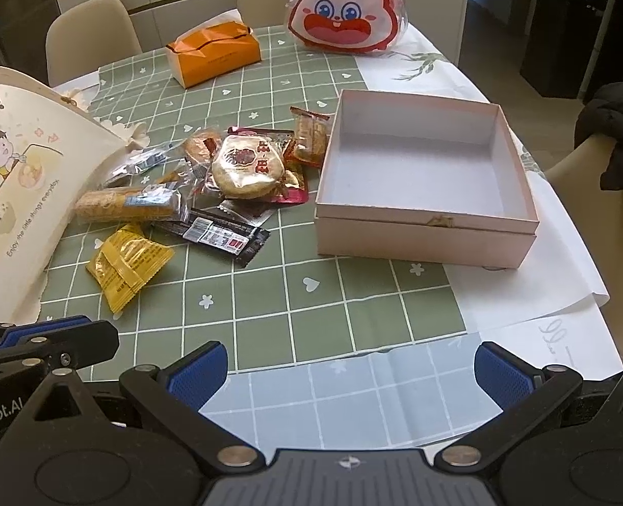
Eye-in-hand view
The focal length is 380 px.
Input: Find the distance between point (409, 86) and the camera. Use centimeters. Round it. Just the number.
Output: 55
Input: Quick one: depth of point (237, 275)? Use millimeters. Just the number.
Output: 361
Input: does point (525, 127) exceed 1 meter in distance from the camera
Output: Yes
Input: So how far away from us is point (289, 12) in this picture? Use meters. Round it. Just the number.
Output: 0.62
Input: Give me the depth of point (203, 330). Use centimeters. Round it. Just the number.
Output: 33
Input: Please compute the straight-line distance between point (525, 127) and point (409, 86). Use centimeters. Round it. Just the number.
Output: 160
